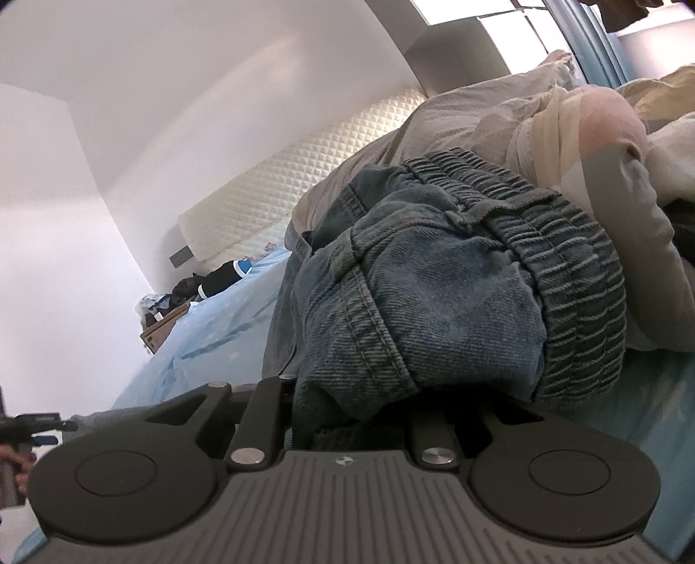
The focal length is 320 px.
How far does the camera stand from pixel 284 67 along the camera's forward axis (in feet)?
5.496

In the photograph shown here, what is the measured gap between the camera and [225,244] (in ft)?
6.231

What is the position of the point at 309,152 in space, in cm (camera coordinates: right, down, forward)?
(-22.5, -79.0, 177.4)

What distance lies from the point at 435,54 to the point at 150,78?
1.908 m

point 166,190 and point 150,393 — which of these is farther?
point 166,190

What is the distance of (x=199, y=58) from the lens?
1597 millimetres

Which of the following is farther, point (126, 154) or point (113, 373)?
point (126, 154)

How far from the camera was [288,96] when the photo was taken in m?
1.739

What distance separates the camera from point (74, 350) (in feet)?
3.708

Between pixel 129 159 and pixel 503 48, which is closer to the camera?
pixel 503 48

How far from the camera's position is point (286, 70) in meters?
1.683

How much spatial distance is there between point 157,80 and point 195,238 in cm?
118.7

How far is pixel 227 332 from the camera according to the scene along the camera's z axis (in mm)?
774

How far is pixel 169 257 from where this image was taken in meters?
1.987

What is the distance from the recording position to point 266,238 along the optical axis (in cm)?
189.5

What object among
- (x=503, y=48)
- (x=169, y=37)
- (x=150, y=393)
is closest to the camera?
(x=150, y=393)

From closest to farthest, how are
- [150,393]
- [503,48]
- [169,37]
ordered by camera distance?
[150,393], [503,48], [169,37]

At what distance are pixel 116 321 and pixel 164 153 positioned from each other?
1.113m

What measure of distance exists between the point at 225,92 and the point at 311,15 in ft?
2.516

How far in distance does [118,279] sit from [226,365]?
5.522ft

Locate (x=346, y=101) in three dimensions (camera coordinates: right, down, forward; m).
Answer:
(-0.009, -1.142, 1.765)

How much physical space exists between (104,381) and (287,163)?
5.137 feet

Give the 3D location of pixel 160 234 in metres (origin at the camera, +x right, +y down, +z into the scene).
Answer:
(-1.279, -0.361, 1.937)
